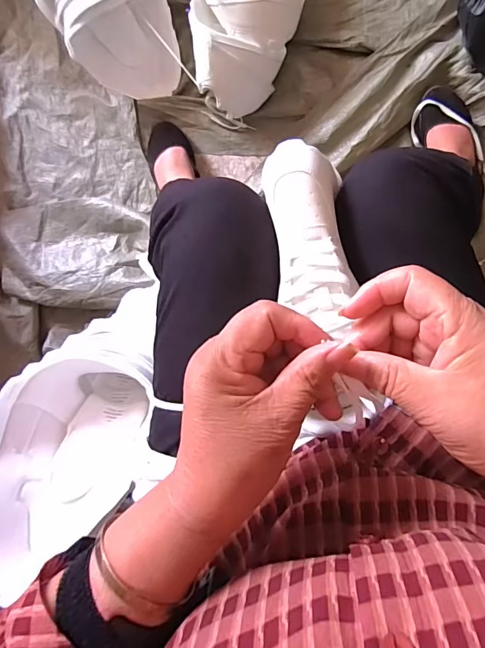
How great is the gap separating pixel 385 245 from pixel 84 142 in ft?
2.518

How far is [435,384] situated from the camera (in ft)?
0.698

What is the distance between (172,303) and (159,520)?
17.6 cm

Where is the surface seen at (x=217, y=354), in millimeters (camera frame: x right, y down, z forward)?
(-12, 14, 231)

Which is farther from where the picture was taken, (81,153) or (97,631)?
(81,153)

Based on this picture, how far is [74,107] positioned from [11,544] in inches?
30.79

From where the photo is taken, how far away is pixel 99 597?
0.245 meters

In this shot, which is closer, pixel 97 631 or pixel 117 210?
pixel 97 631

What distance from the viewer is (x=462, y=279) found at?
0.341m

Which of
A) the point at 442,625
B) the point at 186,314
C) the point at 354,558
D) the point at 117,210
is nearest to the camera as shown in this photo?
the point at 442,625

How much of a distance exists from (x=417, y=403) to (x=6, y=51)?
3.556 ft

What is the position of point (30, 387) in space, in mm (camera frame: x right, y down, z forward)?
(-229, 63, 507)

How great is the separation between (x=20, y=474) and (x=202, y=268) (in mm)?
296

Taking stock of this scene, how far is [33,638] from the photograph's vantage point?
9.53 inches

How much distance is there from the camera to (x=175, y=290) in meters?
0.363

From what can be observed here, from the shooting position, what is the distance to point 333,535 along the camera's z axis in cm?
28.1

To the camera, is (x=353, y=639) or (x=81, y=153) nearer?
(x=353, y=639)

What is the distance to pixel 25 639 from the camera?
244mm

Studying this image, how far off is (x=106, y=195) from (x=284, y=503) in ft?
2.418

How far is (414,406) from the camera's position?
219mm

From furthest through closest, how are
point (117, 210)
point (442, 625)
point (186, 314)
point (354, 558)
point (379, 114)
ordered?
point (117, 210) > point (379, 114) > point (186, 314) > point (354, 558) > point (442, 625)

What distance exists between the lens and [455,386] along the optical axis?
0.206 meters

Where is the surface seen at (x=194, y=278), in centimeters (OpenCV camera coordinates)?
(-3.8, -4.1, 35.2)
